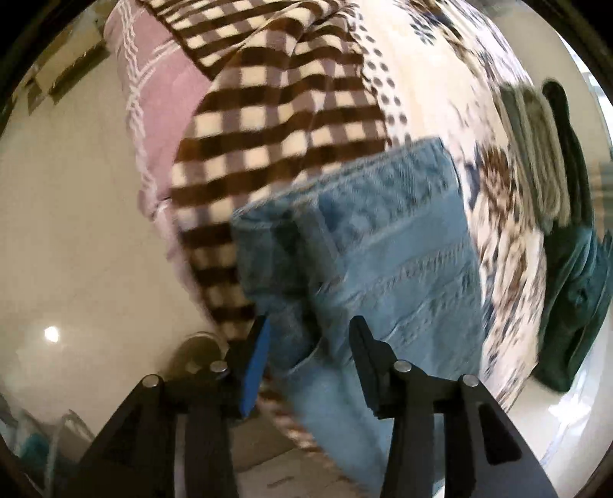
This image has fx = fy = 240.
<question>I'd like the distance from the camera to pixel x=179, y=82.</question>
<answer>roughly 0.105m</answer>
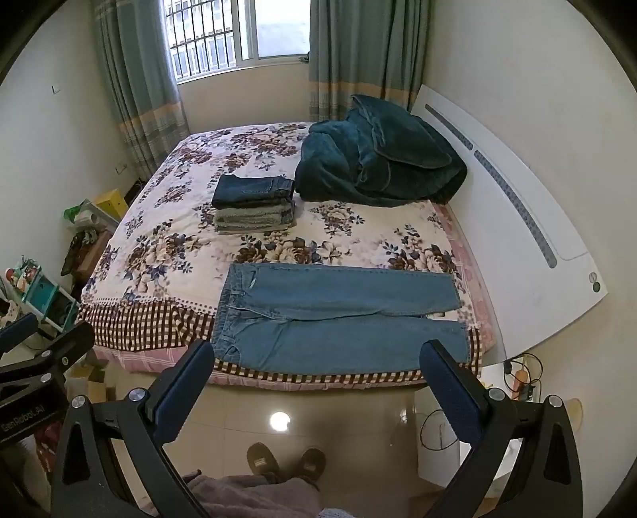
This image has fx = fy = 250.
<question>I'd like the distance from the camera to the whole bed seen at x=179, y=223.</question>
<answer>roughly 0.934m</answer>
